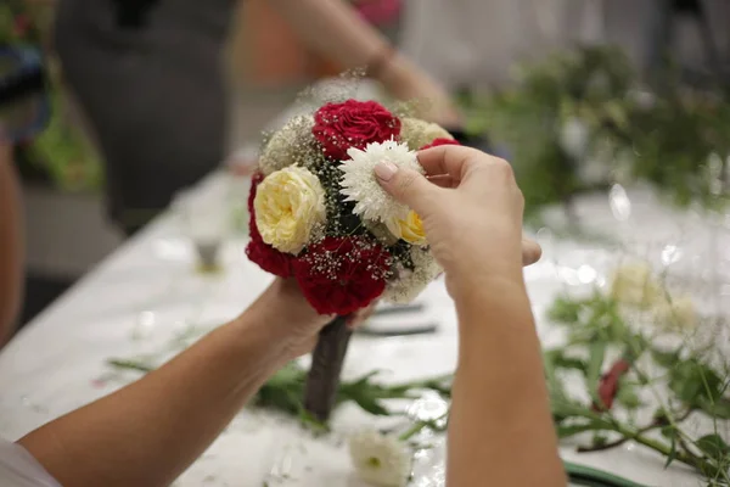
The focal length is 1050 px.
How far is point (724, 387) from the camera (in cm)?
89.5
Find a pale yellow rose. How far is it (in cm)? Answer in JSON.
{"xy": [290, 208], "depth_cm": 81.3}
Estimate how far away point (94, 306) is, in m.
1.222
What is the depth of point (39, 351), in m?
1.116
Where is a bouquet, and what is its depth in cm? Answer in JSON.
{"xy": [341, 219], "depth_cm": 81.9}
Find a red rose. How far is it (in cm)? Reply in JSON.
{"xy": [263, 247], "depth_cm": 85.5}
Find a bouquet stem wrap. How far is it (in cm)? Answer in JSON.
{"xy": [326, 369], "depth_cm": 95.6}
